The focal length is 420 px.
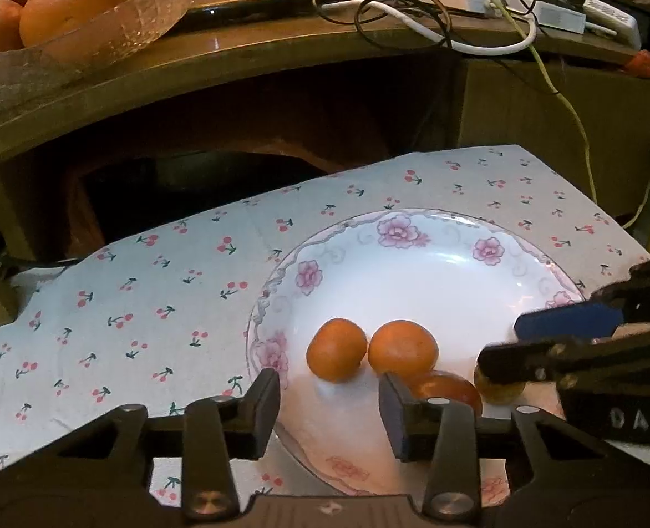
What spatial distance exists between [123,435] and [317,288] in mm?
168

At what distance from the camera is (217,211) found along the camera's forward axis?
316 mm

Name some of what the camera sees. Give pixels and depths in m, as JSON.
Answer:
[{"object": "curved wooden shelf", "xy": [216, 60], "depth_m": 0.237}, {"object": "cherry-print cloth", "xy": [133, 321], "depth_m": 0.242}]

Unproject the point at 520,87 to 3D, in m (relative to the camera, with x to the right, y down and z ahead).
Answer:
(0.190, -0.176, 0.347)

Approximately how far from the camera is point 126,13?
0.595ft

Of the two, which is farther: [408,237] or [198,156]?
[198,156]

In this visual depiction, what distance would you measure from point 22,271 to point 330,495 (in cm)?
29.3

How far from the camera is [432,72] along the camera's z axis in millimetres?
360

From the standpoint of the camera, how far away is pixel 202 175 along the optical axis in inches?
14.60

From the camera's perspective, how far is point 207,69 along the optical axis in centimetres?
23.7

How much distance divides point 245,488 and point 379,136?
357 millimetres

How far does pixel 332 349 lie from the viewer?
0.614 ft

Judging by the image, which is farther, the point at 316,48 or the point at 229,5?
the point at 229,5

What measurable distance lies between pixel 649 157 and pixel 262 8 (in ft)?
1.903

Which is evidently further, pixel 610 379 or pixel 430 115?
pixel 430 115

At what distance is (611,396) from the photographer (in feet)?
0.305

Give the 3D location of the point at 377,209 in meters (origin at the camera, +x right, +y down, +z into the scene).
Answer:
(0.040, -0.041, 0.310)

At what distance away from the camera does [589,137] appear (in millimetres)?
406
